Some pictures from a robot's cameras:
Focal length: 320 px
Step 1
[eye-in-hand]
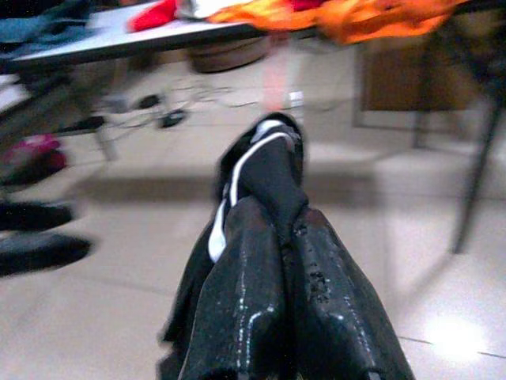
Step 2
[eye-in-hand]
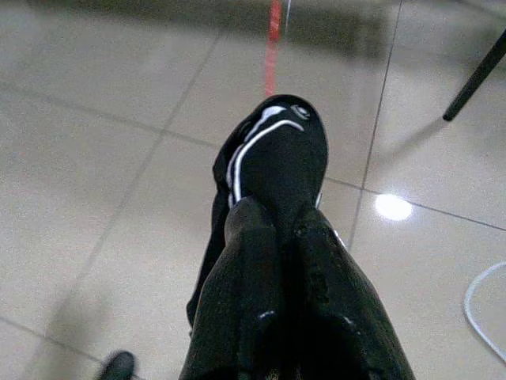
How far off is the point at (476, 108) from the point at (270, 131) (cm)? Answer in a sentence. The Euclidean distance from the point at (270, 131) to the point at (476, 108) measures 96.0 cm.
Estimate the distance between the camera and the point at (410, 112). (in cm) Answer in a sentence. The point at (410, 112) is at a depth of 84.9 cm.
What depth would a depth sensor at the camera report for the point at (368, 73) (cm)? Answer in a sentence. The distance between the lens and the point at (368, 73) is 91.1 cm.
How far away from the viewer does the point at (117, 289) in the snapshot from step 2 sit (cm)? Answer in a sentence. The camera's distance to the point at (117, 289) in the snapshot from step 2 comes out to 67.3 cm.
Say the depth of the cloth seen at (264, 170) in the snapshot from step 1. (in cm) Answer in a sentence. The cloth seen at (264, 170) in the snapshot from step 1 is at a depth of 10.8 cm.
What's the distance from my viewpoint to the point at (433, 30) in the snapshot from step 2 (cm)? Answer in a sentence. The estimated depth of the point at (433, 30) in the snapshot from step 2 from the camera is 99.3 cm.
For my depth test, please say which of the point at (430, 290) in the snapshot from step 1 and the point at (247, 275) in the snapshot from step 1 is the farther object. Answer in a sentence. Of the point at (430, 290) in the snapshot from step 1 and the point at (247, 275) in the snapshot from step 1, the camera is farther from the point at (430, 290) in the snapshot from step 1.
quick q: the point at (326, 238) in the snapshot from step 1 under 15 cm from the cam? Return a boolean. True
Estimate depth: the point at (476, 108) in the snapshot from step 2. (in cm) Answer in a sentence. The point at (476, 108) in the snapshot from step 2 is at a depth of 85.6 cm.
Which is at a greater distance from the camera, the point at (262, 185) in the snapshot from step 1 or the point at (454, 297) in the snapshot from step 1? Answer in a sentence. Of the pair the point at (262, 185) in the snapshot from step 1 and the point at (454, 297) in the snapshot from step 1, the one farther out is the point at (454, 297) in the snapshot from step 1.
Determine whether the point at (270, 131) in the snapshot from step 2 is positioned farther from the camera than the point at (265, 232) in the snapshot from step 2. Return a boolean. True
